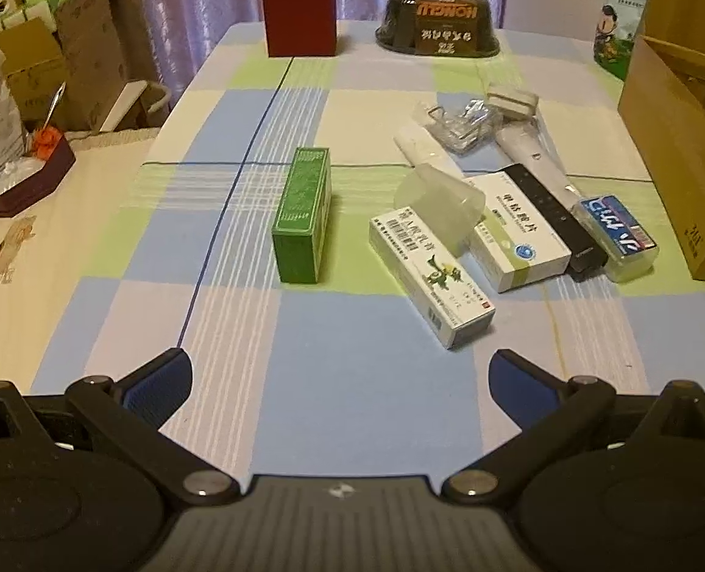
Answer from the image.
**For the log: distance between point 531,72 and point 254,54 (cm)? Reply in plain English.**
Point 531,72 and point 254,54 sit about 44.3 cm from each other.

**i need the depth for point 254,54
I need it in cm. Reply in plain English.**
The z-distance from the camera to point 254,54 is 64.2 cm.

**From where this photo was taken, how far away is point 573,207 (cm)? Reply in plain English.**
From the lens, point 573,207 is about 40.8 cm away.

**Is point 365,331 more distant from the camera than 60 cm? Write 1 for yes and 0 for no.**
0

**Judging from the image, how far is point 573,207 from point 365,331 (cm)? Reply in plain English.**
Straight-line distance, point 573,207 to point 365,331: 24.6 cm.

